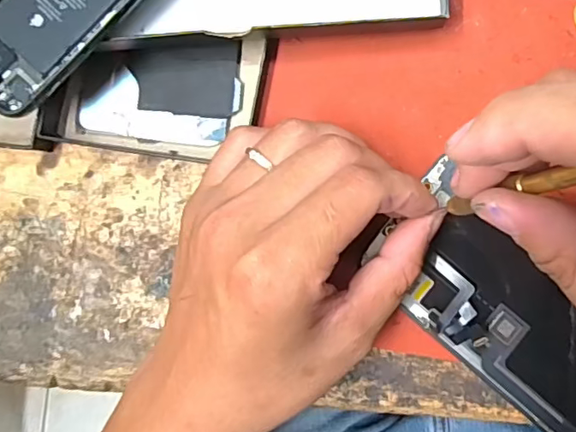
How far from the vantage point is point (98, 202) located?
0.282 m

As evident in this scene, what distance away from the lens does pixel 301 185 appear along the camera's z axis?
0.198 m

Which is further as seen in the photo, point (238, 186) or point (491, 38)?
point (491, 38)

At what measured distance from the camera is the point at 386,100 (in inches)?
9.76

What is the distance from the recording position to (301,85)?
0.254 metres

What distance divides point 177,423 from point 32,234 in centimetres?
12.7

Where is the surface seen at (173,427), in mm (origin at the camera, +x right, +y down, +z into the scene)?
(-39, 76, 219)

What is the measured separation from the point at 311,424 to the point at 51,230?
21.0cm

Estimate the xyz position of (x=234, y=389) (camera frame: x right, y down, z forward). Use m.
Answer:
(-0.017, 0.061, 0.206)

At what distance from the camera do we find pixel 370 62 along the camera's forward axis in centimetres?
24.9

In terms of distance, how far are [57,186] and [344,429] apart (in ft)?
0.806

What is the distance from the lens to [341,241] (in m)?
0.188

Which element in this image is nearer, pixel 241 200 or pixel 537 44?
pixel 241 200

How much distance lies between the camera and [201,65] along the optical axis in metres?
0.263

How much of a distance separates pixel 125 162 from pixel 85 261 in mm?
51

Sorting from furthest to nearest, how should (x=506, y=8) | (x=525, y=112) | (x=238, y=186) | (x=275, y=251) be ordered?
(x=506, y=8) > (x=238, y=186) > (x=275, y=251) > (x=525, y=112)

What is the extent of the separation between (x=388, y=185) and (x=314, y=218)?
1.28 inches

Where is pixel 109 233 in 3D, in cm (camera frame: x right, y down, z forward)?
(-8.2, 0.6, 28.0)

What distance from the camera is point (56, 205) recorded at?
0.938ft

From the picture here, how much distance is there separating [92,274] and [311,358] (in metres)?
0.128

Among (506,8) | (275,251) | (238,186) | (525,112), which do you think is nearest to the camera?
(525,112)

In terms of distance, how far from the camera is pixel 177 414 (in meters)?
0.218

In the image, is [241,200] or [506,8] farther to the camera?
[506,8]
